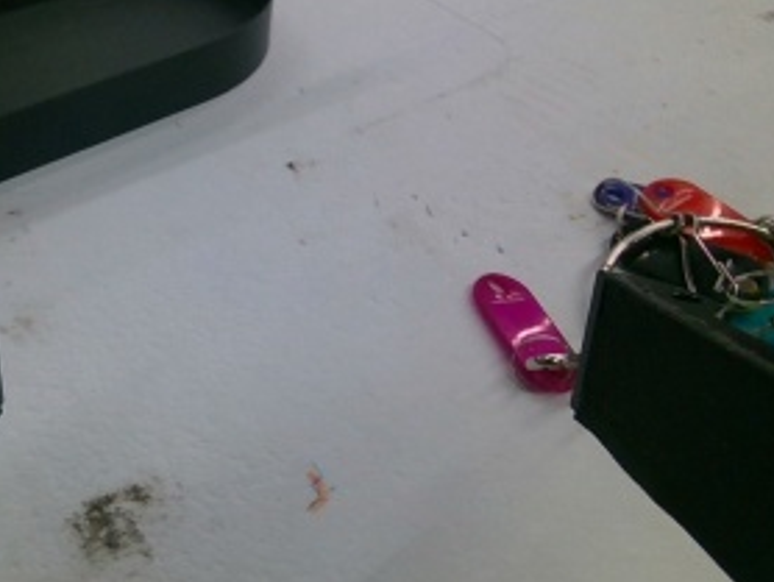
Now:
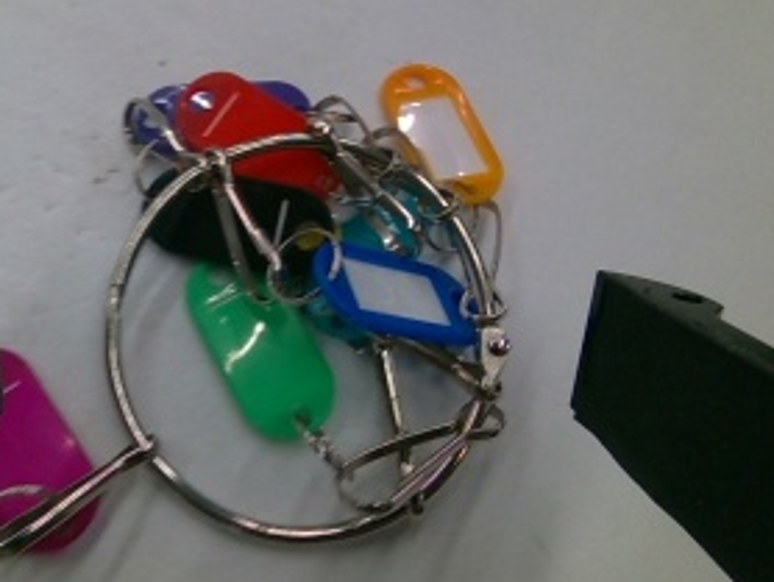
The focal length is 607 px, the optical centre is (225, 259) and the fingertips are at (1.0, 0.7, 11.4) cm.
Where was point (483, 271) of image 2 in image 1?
out of view
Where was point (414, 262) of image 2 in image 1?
out of view
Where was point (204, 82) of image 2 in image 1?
[666, 181]
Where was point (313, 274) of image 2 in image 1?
[771, 290]
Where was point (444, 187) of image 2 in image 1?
out of view
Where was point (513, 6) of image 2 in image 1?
out of view
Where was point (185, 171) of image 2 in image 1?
[657, 221]
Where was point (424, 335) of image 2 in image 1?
out of view
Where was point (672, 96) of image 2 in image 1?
out of view
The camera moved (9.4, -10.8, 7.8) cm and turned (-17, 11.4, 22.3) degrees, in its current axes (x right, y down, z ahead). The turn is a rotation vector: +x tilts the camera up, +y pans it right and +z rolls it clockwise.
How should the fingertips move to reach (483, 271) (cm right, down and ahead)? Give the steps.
In image 1: out of view, so can't triangulate
Estimated depth ≈ 12.9 cm
Right of the camera = (x − centre x) × depth / focal length = (483 − 225) × 12.9 / 607 = 5.5 cm
Down from the camera = (y − centre y) × depth / focal length = (271 − 259) × 12.9 / 607 = 0.3 cm
From the fingertips = (right, down, depth) − fingertips = (5.5, 0.3, 12.9) − (1.0, 0.7, 11.4) = (4.5, -0.4, 1.5) cm
If I closed now, would that point be between the fingertips? no
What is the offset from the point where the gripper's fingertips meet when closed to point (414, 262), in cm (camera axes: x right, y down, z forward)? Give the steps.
In image 1: out of view, so can't triangulate
Estimated depth ≈ 13.9 cm
Right of the camera = (x − centre x) × depth / focal length = (414 − 225) × 13.9 / 607 = 4.3 cm
Down from the camera = (y − centre y) × depth / focal length = (262 − 259) × 13.9 / 607 = 0.1 cm
From the fingertips = (right, down, depth) − fingertips = (4.3, 0.1, 13.9) − (1.0, 0.7, 11.4) = (3.3, -0.6, 2.5) cm
If I closed now, would that point be between the fingertips? no
